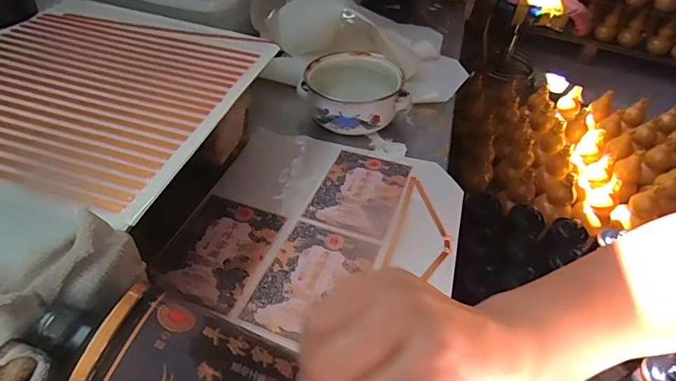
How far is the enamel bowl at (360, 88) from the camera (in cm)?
62.9
